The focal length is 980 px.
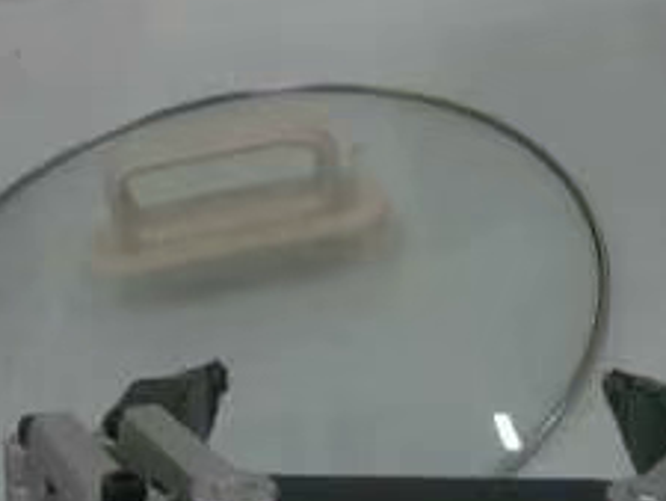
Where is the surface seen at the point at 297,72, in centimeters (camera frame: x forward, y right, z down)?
(52.0, -1.9, -9.6)

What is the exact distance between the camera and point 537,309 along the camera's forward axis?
1.178 feet

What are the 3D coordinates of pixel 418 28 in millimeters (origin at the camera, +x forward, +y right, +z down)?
(541, 49, -126)

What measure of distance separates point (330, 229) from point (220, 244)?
0.135 feet

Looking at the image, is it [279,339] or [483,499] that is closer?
[483,499]

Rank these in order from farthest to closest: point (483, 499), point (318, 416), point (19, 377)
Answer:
point (19, 377) > point (318, 416) > point (483, 499)

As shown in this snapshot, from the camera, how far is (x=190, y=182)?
1.244 ft

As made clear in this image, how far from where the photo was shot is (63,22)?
618mm

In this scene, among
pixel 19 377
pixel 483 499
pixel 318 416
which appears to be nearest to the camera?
pixel 483 499

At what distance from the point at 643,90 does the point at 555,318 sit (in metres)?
0.16

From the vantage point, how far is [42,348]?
0.38 meters

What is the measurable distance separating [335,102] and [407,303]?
151 mm

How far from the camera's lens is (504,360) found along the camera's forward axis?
1.132 ft

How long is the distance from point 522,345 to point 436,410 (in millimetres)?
40

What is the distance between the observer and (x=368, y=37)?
1.772 feet

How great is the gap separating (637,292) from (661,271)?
0.048ft

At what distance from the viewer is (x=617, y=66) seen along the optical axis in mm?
479

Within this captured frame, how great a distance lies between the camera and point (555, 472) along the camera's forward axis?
1.019 ft

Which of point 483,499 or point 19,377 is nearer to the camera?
point 483,499

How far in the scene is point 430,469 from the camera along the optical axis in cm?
31.9

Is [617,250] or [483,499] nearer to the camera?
[483,499]

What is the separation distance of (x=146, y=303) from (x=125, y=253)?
0.03 m

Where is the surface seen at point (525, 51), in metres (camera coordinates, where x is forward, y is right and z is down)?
(0.503, 0.102, -0.105)
